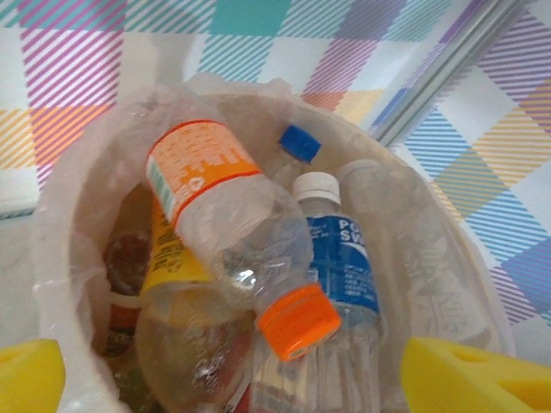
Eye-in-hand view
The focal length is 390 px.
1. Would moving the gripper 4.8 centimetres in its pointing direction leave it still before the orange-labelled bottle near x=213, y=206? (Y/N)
Y
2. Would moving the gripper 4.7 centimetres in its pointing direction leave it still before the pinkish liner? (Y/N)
Y
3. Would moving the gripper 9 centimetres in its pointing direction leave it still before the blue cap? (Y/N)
Y
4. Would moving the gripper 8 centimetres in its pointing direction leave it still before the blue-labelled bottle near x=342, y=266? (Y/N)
Y
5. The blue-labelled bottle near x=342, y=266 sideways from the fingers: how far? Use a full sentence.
To line the gripper up with the blue-labelled bottle near x=342, y=266, it needs to move 5.7 centimetres to the right.
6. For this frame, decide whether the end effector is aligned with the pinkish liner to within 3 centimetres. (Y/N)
N
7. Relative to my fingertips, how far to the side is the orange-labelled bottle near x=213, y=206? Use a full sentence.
To be in line with the orange-labelled bottle near x=213, y=206, the fingertips should slide 0.7 centimetres to the left.
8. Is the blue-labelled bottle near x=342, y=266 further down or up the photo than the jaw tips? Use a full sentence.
In the photo, the blue-labelled bottle near x=342, y=266 appears further up.
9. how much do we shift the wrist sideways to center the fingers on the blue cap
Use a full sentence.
The side offset from the fingertips to the blue cap works out to 5.4 centimetres to the right.
